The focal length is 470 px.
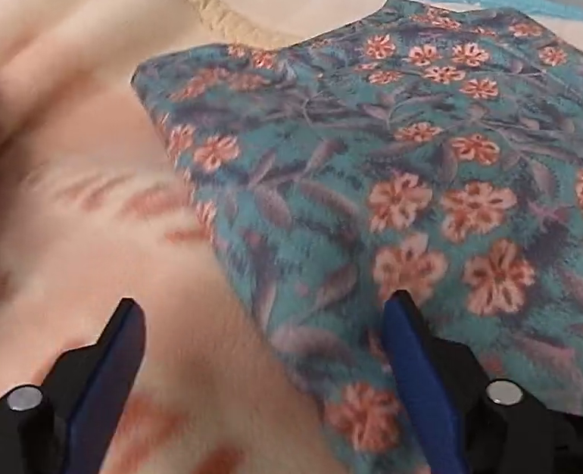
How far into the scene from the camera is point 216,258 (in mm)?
149

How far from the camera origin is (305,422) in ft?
0.38

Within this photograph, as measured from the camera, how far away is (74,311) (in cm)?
14.5

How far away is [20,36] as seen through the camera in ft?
1.00

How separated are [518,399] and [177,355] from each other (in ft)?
0.30

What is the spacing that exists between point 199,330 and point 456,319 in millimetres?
73

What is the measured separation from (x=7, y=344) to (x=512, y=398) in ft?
0.50

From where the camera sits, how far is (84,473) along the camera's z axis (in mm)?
70

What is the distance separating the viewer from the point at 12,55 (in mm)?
302

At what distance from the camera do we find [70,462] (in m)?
0.07

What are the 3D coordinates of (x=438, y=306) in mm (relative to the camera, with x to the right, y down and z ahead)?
(40, 19, 122)

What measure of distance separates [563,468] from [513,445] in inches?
0.63

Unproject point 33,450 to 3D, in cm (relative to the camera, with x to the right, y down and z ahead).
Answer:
(-4.3, 3.8, 6.5)

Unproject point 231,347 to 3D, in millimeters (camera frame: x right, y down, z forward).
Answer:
(-17, 32, 131)

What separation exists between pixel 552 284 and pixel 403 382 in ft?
0.18

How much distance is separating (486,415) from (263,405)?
2.49 inches

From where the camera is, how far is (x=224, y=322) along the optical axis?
13.5 cm

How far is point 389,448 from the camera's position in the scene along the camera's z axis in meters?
0.10
